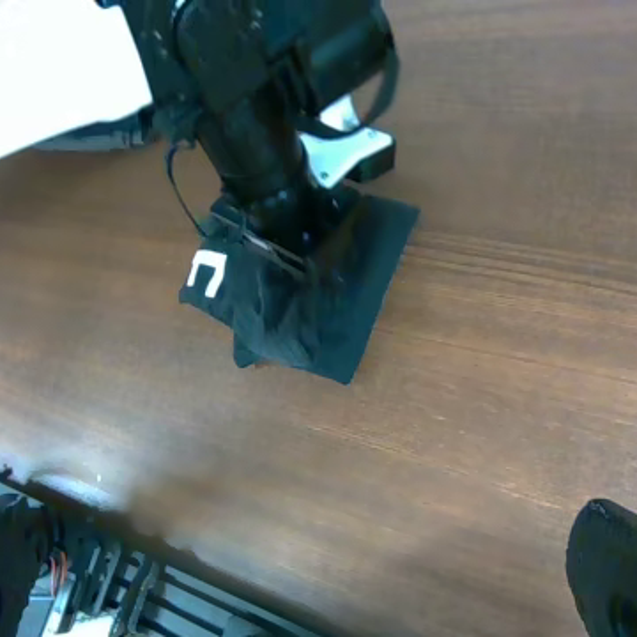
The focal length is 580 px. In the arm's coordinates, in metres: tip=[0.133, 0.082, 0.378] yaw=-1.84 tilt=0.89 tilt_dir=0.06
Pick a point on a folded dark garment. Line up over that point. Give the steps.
Folded dark garment: pixel (344, 319)
Spot straight below the gripper: (498, 553)
Offset right in the picture ≈ -0.113 m
Offset up in the picture ≈ 0.201 m
Picture right, in the arm's axes = (cos(yaw), sin(yaw)) = (cos(-1.84), sin(-1.84)) = (-0.266, -0.964)
Picture up, in the arm's axes = (-sin(yaw), cos(yaw)) = (0.964, -0.266)
Move = offset right · picture right + offset up · picture up = -0.113 · (-0.266, -0.964) + 0.201 · (0.964, -0.266) = (0.224, 0.055) m
Goal = tip + move = (0.133, 0.082) + (0.224, 0.055) = (0.357, 0.137) m
Distance to move = √(0.224² + 0.055²) = 0.231 m
Lined up already (within 0.02 m)? 0.231 ≥ 0.02, so no
